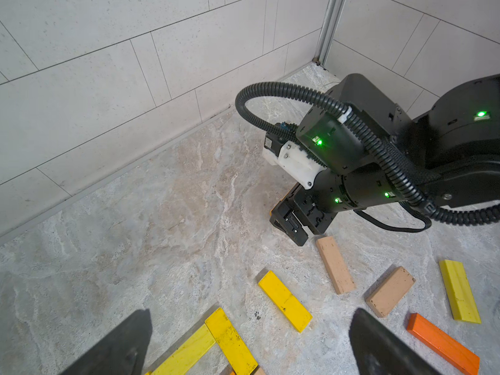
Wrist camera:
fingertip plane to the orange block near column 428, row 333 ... 13.3 centimetres
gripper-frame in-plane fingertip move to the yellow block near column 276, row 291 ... 4.2 centimetres right, 18.4 centimetres down
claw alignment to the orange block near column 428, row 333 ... 27.2 centimetres right, 22.9 centimetres down
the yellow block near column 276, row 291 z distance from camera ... 32.9 centimetres
